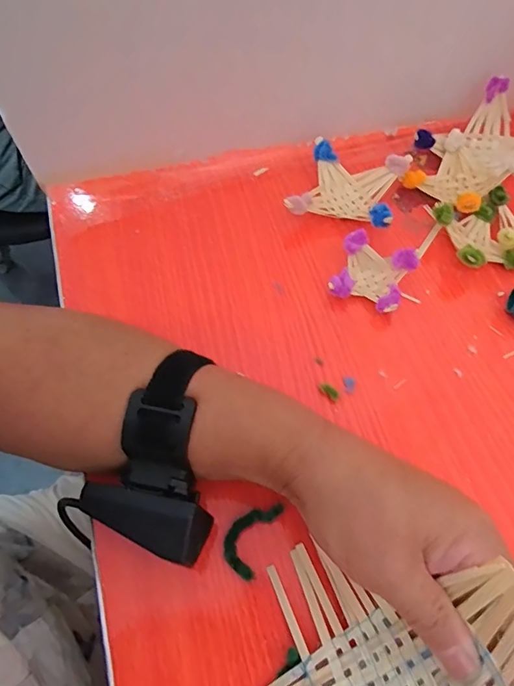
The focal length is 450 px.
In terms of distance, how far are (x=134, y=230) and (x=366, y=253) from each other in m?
0.197

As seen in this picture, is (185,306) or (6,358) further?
(185,306)

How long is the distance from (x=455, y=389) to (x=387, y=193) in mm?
186

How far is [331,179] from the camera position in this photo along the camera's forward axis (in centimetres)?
39.9

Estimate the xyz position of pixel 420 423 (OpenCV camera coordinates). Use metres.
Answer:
(0.109, 0.054, 0.302)

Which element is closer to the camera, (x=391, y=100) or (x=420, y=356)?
(x=420, y=356)

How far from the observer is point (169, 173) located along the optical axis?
404mm

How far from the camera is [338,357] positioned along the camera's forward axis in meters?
0.325

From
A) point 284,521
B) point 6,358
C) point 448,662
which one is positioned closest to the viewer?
point 448,662

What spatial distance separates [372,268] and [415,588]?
0.234 meters

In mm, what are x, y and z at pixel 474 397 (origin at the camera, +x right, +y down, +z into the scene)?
(148, 37, 309)

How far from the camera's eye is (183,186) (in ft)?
1.361

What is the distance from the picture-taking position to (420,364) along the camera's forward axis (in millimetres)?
321

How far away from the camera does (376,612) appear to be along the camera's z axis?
22.9cm

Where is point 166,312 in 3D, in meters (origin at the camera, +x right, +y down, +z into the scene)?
(-0.069, -0.023, 0.346)

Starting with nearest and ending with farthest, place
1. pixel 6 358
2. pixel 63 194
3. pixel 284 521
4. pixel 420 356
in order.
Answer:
pixel 6 358
pixel 284 521
pixel 420 356
pixel 63 194

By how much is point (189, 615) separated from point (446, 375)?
22.3 cm

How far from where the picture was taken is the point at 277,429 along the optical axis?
0.731 ft

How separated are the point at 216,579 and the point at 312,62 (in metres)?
0.400

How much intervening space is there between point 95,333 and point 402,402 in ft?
0.668

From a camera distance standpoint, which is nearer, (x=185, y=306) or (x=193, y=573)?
(x=193, y=573)

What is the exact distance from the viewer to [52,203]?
398 mm

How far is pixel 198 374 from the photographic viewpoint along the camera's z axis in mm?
248
